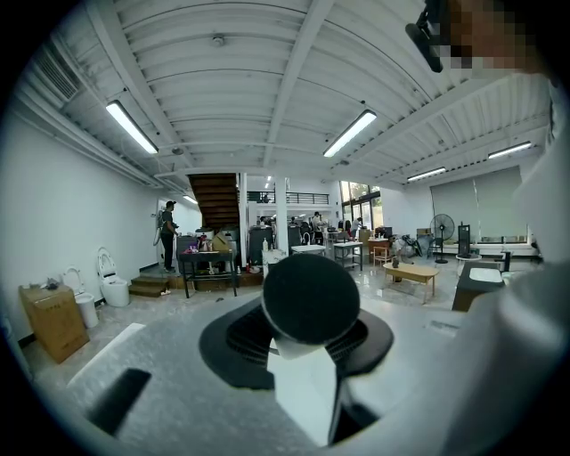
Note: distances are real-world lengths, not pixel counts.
The straight-line distance between the spot at (195, 172) and the spot at (257, 129) is 6 feet.
The depth at the spot at (298, 128) is 7 feet.
The distance between the camera and the spot at (280, 218) comes out to 10 feet.
The distance of the spot at (280, 218) from the spot at (194, 283) is about 8 feet.
The spot at (298, 128) lies at a distance from the spot at (253, 256) of about 9 feet.
Between the spot at (360, 144) and the spot at (257, 129), the one that comes first in depth is the spot at (257, 129).
The range from the camera to the spot at (194, 283) is 8 feet.
